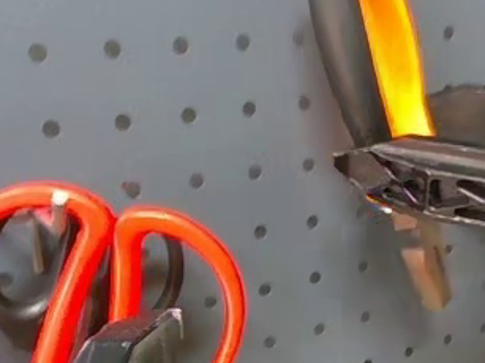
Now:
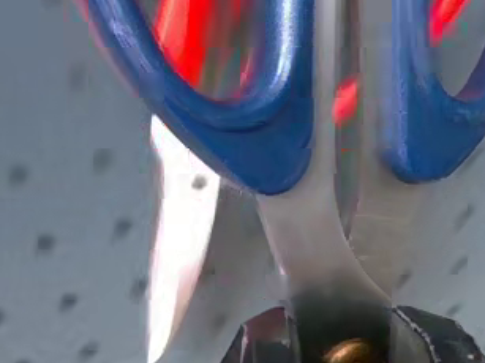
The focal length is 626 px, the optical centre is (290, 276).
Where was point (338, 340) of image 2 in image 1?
out of view
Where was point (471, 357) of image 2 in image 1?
on the gripper
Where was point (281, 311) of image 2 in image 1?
on the gripper
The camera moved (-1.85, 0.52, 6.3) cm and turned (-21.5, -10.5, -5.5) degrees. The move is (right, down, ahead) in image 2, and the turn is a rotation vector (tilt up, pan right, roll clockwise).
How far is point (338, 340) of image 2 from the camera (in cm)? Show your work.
Match in image 1: out of view, so can't triangulate
Estimated depth ≈ 9.9 cm
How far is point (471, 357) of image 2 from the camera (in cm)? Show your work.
Match in image 1: it moves with the camera, so can't triangulate
Estimated depth ≈ 8.2 cm
